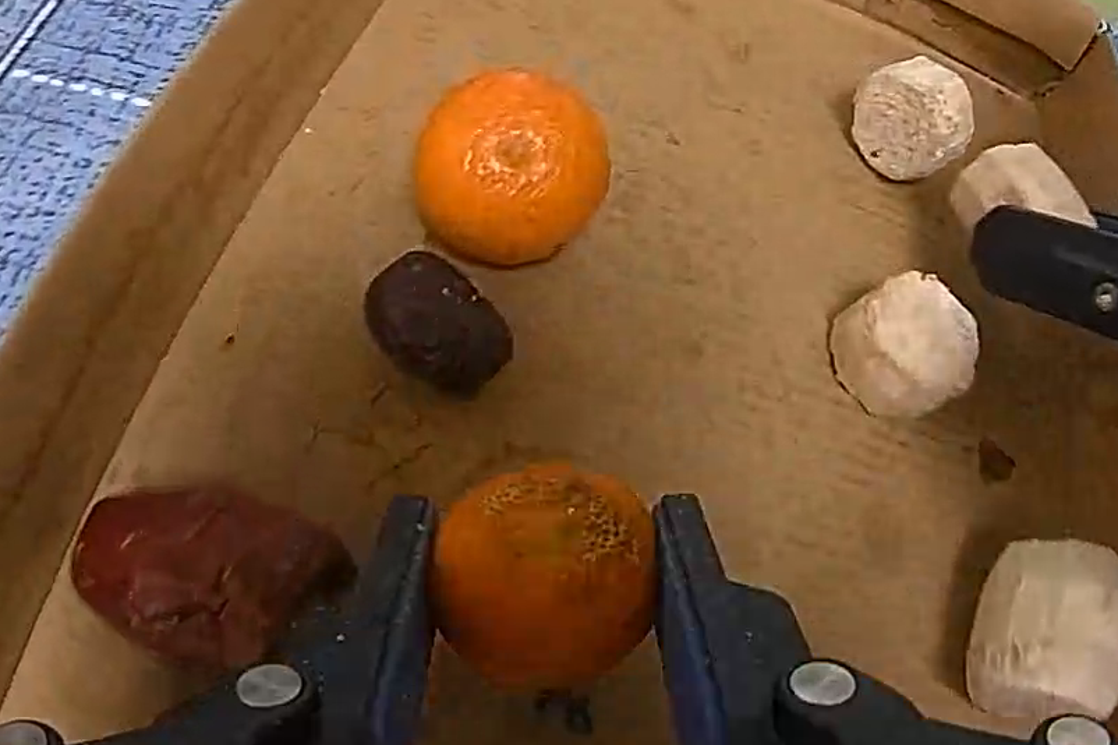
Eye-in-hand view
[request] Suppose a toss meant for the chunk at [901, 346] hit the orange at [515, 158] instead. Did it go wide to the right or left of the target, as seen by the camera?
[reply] Left.
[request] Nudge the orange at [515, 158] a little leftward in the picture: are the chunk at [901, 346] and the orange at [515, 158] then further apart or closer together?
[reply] Further apart.
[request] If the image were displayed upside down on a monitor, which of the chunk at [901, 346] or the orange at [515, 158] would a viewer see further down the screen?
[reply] The orange.
